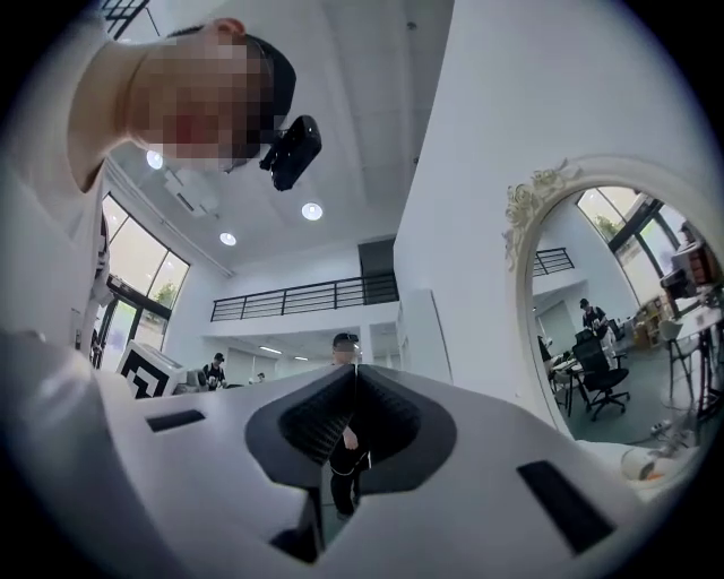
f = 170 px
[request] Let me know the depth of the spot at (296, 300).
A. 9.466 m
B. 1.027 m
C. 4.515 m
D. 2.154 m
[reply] C
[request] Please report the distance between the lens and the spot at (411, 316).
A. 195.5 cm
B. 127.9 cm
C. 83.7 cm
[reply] B
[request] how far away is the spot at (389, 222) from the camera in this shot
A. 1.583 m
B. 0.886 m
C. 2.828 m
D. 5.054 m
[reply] D
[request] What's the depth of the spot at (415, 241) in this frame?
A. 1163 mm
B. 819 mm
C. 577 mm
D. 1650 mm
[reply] D
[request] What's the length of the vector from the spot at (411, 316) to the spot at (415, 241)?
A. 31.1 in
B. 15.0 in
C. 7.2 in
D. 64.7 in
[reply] A
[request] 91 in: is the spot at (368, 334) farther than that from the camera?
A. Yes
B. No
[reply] A
